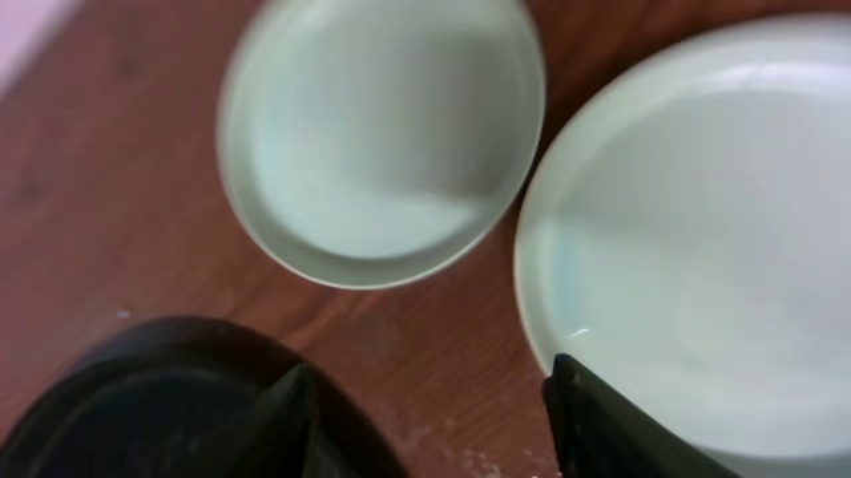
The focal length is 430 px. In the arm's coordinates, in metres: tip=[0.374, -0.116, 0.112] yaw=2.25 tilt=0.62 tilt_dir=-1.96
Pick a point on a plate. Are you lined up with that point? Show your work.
Plate: at (382, 112)
Where the gripper would land, going straight down: (504, 332)
Error right in the image ≈ -0.068 m
Error up in the image ≈ 0.122 m
Image right, in the arm's axes = (cos(yaw), sin(yaw)) = (cos(2.25), sin(2.25)) = (-0.628, 0.778)
Image up, in the arm's axes = (-sin(yaw), cos(yaw)) = (-0.778, -0.628)
Move = error right × image right + error up × image up = -0.068 × (-0.628, 0.778) + 0.122 × (-0.778, -0.628) = (-0.052, -0.130) m
New position = tip + move = (0.374, -0.116) + (-0.052, -0.130) = (0.322, -0.246) m
Length of the move = √((-0.052)² + (-0.130)²) = 0.140 m
Lined up (within 0.02 m)? 0.140 ≥ 0.02, so no
